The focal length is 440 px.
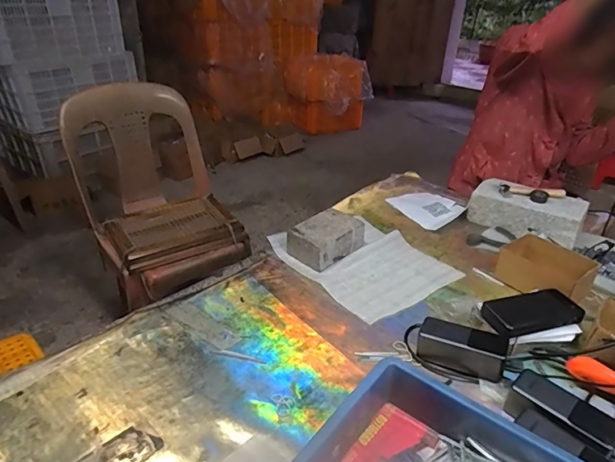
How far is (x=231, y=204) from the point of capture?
212.0cm

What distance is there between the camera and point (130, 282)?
3.630 ft

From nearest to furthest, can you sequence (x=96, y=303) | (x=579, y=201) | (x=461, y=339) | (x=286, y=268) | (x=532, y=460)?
(x=532, y=460) → (x=461, y=339) → (x=286, y=268) → (x=579, y=201) → (x=96, y=303)

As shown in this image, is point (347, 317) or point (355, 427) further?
point (347, 317)

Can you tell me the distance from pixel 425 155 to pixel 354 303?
1.89m

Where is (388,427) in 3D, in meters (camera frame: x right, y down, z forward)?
(0.107, 0.259, 0.565)

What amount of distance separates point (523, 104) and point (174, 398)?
3.641ft

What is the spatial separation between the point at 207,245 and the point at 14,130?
128.5 centimetres

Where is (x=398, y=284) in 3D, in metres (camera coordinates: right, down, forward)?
(0.178, 0.106, 0.837)

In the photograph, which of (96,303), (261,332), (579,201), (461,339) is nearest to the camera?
(461,339)

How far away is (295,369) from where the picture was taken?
0.66 metres

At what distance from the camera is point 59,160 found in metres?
1.94

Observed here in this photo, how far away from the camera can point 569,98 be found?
114.7 cm

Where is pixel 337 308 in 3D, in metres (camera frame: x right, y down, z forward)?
(0.054, 0.140, 0.777)

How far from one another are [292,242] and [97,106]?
27.75 inches

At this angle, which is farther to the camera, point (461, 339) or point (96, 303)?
point (96, 303)

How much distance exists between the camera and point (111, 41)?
199.9 cm

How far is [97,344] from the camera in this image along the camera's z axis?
0.68 m

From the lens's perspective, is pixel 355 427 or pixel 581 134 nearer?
pixel 355 427

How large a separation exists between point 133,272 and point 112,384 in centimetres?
51.7

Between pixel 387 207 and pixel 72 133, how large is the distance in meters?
0.87

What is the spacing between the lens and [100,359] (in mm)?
660

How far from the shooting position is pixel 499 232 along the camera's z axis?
1026 millimetres
